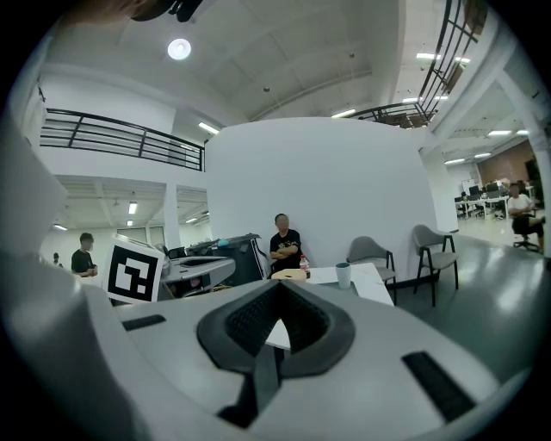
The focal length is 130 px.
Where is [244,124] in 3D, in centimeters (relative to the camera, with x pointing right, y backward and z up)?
(-72.9, -230.1, 192.4)

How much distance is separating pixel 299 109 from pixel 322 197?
224.15 inches

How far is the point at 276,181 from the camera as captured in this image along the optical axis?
195.9 cm

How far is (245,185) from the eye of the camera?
2231 millimetres

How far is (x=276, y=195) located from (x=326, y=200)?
2.433 feet

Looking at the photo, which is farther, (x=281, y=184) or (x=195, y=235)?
(x=195, y=235)

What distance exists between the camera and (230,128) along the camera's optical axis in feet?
8.168

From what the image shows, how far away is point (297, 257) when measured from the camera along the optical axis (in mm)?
1606

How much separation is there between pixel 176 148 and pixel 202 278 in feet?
13.351

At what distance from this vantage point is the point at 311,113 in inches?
203.24

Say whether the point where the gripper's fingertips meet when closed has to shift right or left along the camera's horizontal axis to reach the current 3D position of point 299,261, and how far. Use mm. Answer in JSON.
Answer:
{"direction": "right", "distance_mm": 260}

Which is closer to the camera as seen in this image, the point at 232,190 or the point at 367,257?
the point at 367,257

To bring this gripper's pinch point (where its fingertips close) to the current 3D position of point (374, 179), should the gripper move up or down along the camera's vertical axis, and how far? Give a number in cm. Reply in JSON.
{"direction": "up", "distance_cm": 52.6}

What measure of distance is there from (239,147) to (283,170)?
1.153m

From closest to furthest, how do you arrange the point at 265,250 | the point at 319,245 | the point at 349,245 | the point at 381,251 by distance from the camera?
the point at 381,251 < the point at 349,245 < the point at 319,245 < the point at 265,250

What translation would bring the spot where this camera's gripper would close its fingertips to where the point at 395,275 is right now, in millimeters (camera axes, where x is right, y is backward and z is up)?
(1117, -828, -498)

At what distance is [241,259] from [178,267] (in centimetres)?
140.2

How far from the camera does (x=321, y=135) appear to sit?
1.649 meters

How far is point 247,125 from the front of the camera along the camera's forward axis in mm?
2255

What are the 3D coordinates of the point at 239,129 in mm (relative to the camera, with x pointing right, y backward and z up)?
(-826, -2348, 1835)

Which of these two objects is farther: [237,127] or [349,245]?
[237,127]

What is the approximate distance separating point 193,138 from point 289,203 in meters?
4.892

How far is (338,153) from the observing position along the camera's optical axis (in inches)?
61.29

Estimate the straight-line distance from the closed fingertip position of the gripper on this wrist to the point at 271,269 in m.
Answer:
1.667

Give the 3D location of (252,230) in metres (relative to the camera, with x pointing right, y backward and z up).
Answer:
(-0.451, -2.164, -0.217)

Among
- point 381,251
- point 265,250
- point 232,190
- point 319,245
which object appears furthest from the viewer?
point 232,190

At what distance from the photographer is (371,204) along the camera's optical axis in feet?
4.592
